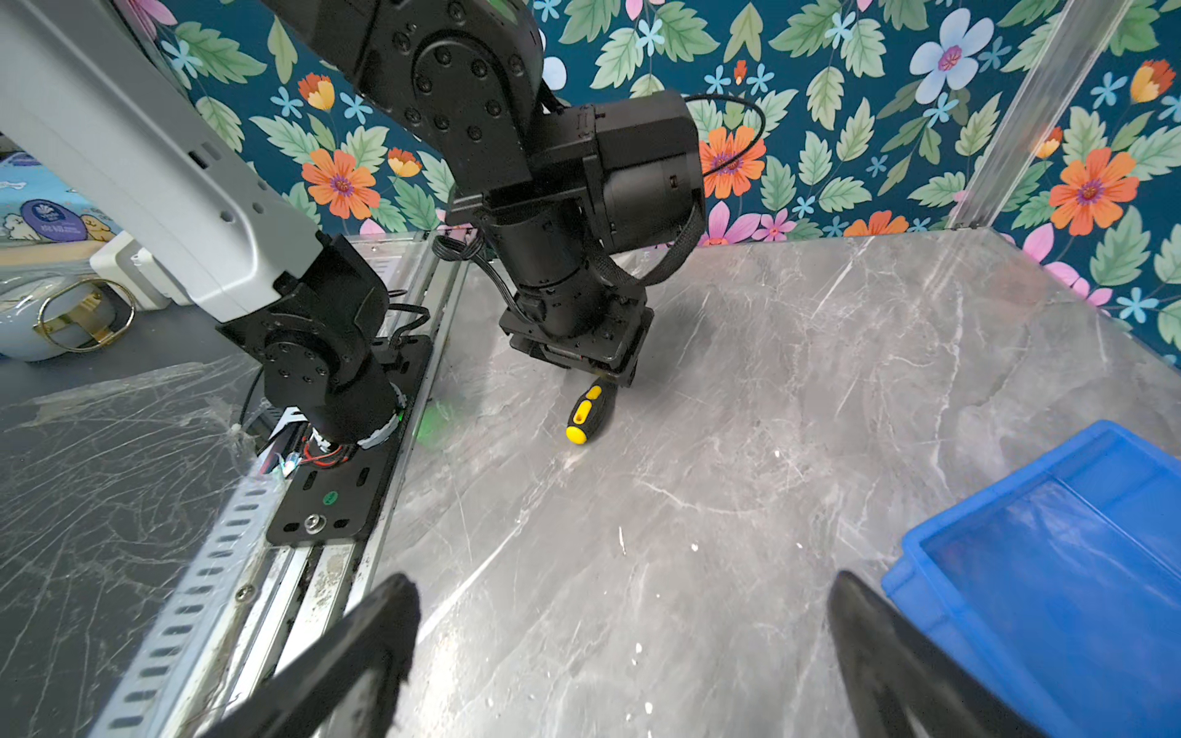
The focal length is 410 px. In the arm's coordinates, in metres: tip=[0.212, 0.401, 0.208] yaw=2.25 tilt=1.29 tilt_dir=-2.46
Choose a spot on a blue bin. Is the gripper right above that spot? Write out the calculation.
Blue bin: pixel (1035, 580)
Going straight down, the gripper lands at: (608, 734)
Offset right in the image ~ 0.281 m
Offset up in the image ~ 0.068 m
Image right, in the arm's axes = (cos(yaw), sin(yaw)) = (cos(2.25), sin(2.25)) = (-0.628, 0.778)
Image up, in the arm's axes = (-sin(yaw), cos(yaw)) = (-0.778, -0.628)
Move = offset right * image right + offset up * image up = 0.281 * (-0.628, 0.778) + 0.068 * (-0.778, -0.628) = (-0.229, 0.176) m
Goal = tip + move = (0.212, 0.401) + (-0.229, 0.176) = (-0.017, 0.577) m
Distance to move = sqrt((-0.229)**2 + 0.176**2) = 0.289 m
Lined up (within 0.02 m)? 0.289 >= 0.02, so no
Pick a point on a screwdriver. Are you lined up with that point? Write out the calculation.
Screwdriver: pixel (592, 408)
Going straight down, the gripper lands at: (608, 734)
Offset right in the image ~ -0.012 m
Offset up in the image ~ 0.196 m
Image right, in the arm's axes = (cos(yaw), sin(yaw)) = (cos(2.25), sin(2.25)) = (-0.628, 0.778)
Image up, in the arm's axes = (-sin(yaw), cos(yaw)) = (-0.778, -0.628)
Move = offset right * image right + offset up * image up = -0.012 * (-0.628, 0.778) + 0.196 * (-0.778, -0.628) = (-0.145, -0.132) m
Goal = tip + move = (0.212, 0.401) + (-0.145, -0.132) = (0.067, 0.269) m
Distance to move = sqrt((-0.145)**2 + (-0.132)**2) = 0.196 m
Lined up (within 0.02 m)? 0.196 >= 0.02, so no
